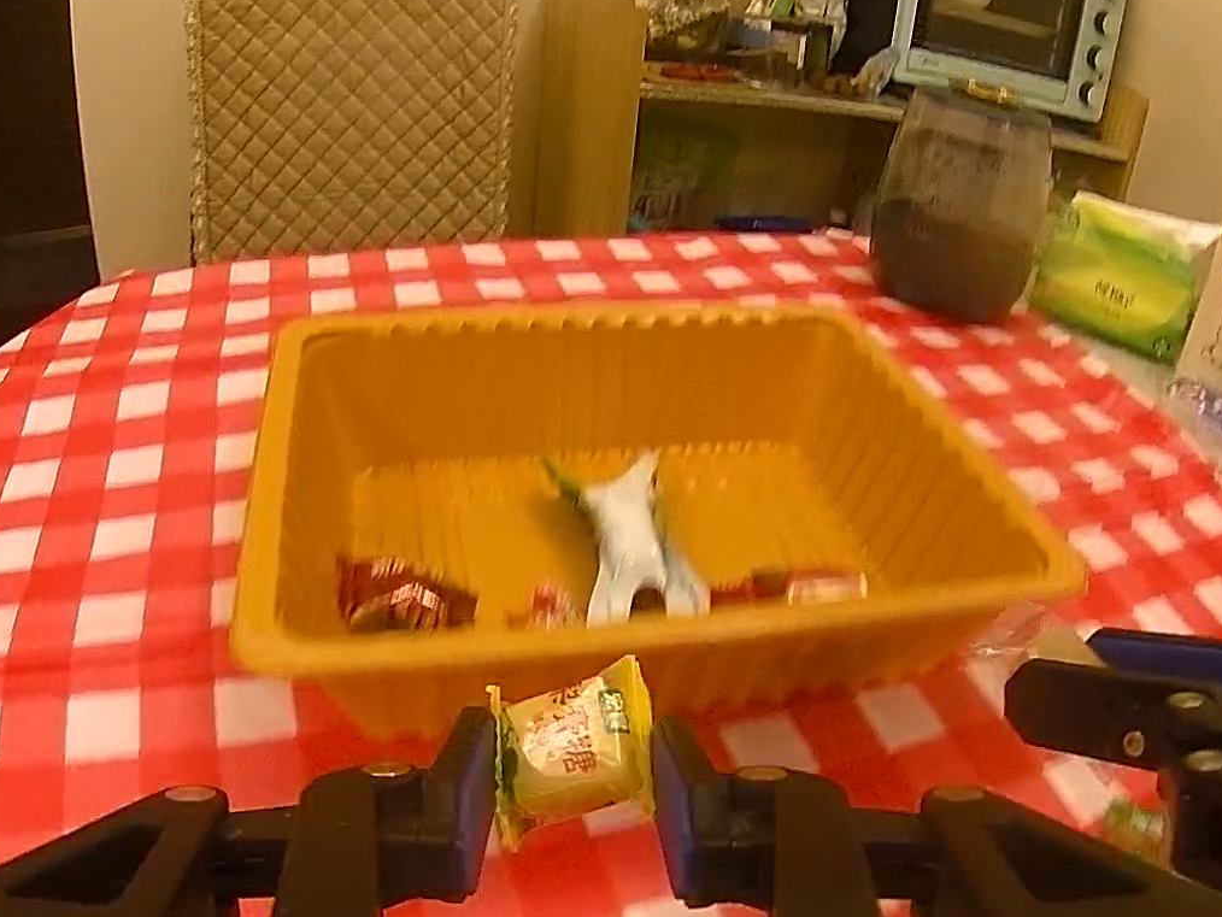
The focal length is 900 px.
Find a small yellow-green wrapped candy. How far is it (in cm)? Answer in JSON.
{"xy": [567, 750], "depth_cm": 14.5}
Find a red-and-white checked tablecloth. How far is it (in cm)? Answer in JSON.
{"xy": [0, 597], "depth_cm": 31.4}
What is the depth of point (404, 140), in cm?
110.1
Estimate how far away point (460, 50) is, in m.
1.062
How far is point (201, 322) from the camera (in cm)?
52.0
